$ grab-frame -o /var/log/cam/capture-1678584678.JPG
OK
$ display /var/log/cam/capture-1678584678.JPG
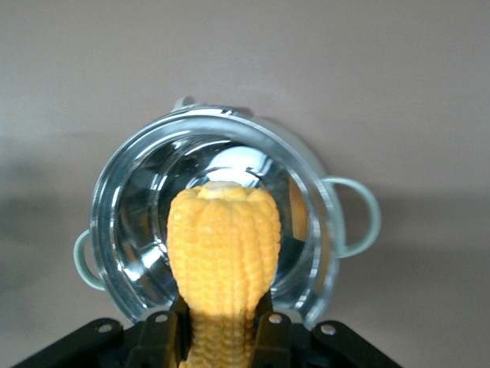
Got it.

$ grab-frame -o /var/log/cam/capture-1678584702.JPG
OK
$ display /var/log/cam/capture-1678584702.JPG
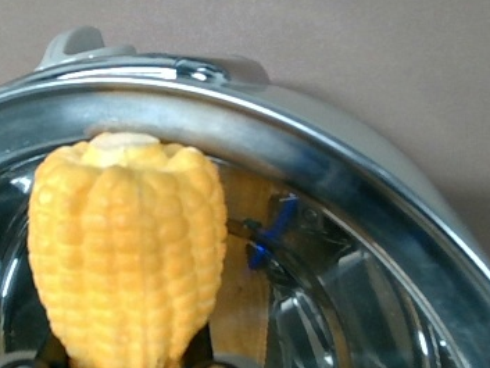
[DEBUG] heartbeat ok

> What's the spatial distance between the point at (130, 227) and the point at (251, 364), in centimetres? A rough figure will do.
Going straight from the point at (130, 227) to the point at (251, 364) covers 5 cm.
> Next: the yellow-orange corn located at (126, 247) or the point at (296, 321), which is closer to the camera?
For the yellow-orange corn located at (126, 247) versus the point at (296, 321), closer to the camera is the yellow-orange corn located at (126, 247).
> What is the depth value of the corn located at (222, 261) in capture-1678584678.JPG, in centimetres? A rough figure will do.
The corn located at (222, 261) in capture-1678584678.JPG has a depth from the camera of 12 cm.
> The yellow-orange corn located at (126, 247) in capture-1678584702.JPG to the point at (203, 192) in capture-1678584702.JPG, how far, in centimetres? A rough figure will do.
The distance of the yellow-orange corn located at (126, 247) in capture-1678584702.JPG from the point at (203, 192) in capture-1678584702.JPG is about 2 cm.
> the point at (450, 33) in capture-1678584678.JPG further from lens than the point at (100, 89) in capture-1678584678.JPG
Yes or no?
No
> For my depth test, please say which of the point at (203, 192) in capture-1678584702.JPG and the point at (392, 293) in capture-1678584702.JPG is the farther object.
Ranking the point at (203, 192) in capture-1678584702.JPG and the point at (392, 293) in capture-1678584702.JPG by depth, the farther comes out as the point at (392, 293) in capture-1678584702.JPG.
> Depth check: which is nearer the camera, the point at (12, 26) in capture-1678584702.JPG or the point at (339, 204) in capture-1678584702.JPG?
The point at (12, 26) in capture-1678584702.JPG and the point at (339, 204) in capture-1678584702.JPG differ in depth, and the closer of them is the point at (339, 204) in capture-1678584702.JPG.
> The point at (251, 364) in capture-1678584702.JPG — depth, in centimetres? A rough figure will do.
In camera coordinates, the point at (251, 364) in capture-1678584702.JPG has a depth of 13 cm.
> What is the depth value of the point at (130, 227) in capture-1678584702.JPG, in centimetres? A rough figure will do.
The point at (130, 227) in capture-1678584702.JPG has a depth from the camera of 12 cm.
